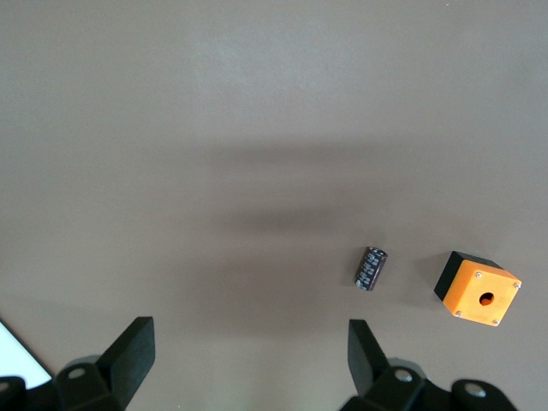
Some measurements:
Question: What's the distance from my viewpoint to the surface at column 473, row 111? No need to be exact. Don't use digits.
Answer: forty-four centimetres

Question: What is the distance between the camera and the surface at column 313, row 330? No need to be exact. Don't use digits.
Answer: fifty-five centimetres

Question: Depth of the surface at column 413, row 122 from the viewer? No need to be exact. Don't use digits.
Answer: forty-five centimetres

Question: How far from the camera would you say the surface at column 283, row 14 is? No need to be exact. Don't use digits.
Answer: forty-one centimetres

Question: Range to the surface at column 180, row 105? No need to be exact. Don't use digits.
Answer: forty-four centimetres

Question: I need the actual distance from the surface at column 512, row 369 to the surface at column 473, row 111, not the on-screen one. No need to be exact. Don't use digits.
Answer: forty-six centimetres

